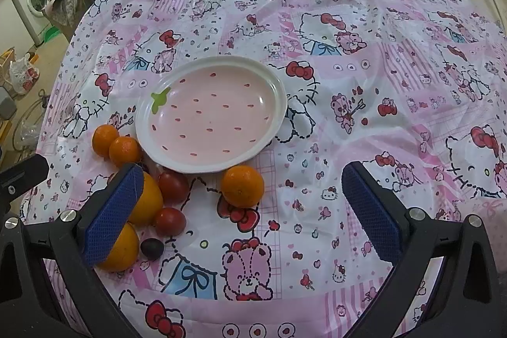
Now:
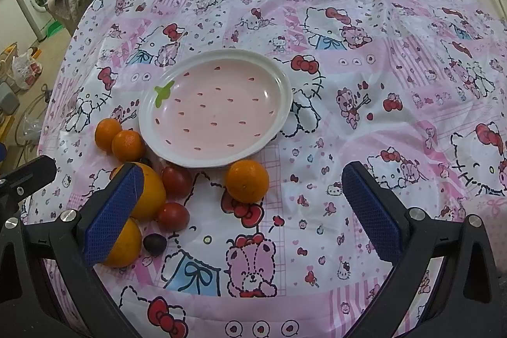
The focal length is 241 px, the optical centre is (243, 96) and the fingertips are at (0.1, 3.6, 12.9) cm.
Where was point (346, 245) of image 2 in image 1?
[341, 248]
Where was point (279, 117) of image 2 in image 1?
[274, 123]
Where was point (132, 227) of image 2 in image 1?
[129, 232]
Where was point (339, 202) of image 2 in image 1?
[333, 206]
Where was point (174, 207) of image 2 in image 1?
[171, 212]
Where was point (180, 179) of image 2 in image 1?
[177, 185]
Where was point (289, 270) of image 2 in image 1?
[284, 273]
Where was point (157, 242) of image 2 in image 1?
[154, 247]
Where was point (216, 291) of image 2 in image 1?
[212, 294]
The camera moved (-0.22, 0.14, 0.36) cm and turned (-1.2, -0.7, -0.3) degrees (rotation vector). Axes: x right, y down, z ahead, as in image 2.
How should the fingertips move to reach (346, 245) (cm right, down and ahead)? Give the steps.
Match in image 1: (341, 248)
Lens distortion: too large to triangulate
Depth by eye ~ 16.5 cm
Right of the camera ~ 8.9 cm
Down from the camera ~ 12.8 cm
From the fingertips = (right, down, depth) - fingertips = (8.9, 12.8, 16.5) - (0.1, 3.6, 12.9) = (8.8, 9.2, 3.6) cm
Between the fingers? no
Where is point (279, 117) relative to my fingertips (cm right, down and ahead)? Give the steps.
Match in image 1: (274, 123)
Lens distortion: small
With the camera's turn undone = (274, 123) rotated by (1.2, 0.7, 0.3) degrees = (277, 118)
Disparity in x = 277 - 279 = -2 px, too small to triangulate
Depth by eye ~ 27.0 cm
Right of the camera = (x - centre x) * depth / focal length = (279 - 243) * 27.0 / 241 = 4.0 cm
Down from the camera = (y - centre y) * depth / focal length = (117 - 96) * 27.0 / 241 = 2.4 cm
From the fingertips = (right, down, depth) - fingertips = (4.0, 2.4, 27.0) - (0.1, 3.6, 12.9) = (3.9, -1.2, 14.1) cm
Between the fingers? no
